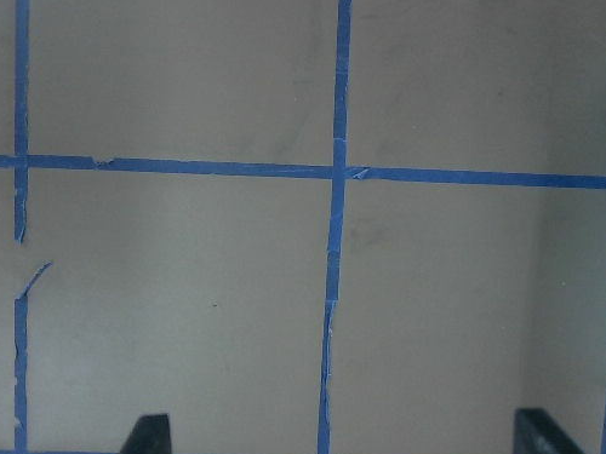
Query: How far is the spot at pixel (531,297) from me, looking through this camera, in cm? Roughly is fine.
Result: 46 centimetres
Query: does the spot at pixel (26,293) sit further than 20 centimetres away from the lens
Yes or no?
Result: Yes
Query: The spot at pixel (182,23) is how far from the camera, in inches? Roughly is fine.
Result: 17 inches
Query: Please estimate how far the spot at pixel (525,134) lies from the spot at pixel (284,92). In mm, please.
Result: 193 millimetres
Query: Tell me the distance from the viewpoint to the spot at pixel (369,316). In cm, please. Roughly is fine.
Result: 45 centimetres
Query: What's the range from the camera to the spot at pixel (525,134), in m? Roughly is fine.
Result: 0.44 metres
